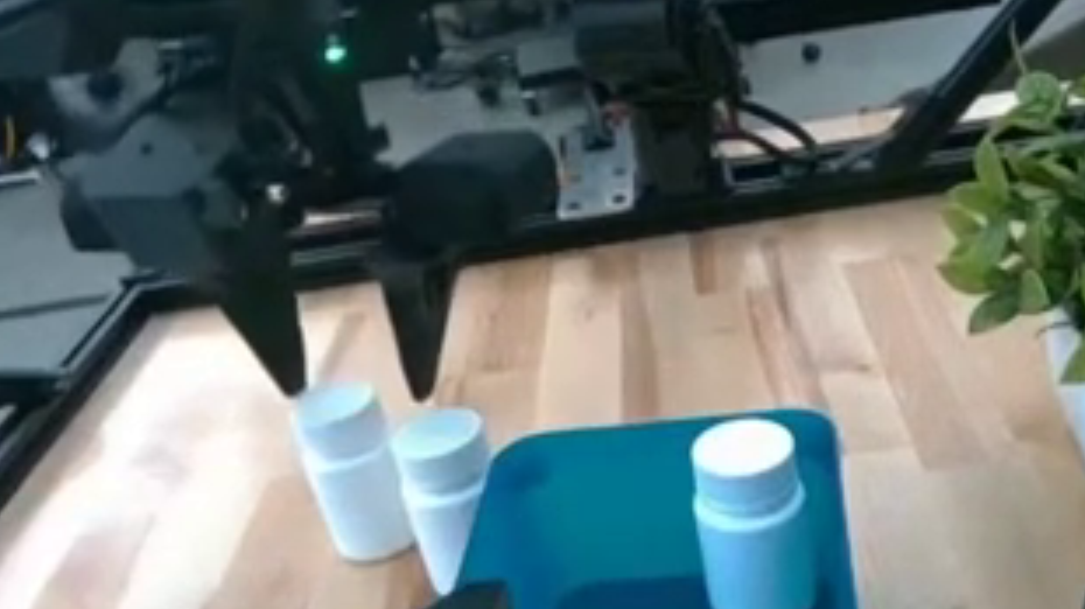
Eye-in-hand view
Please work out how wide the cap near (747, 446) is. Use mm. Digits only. 32
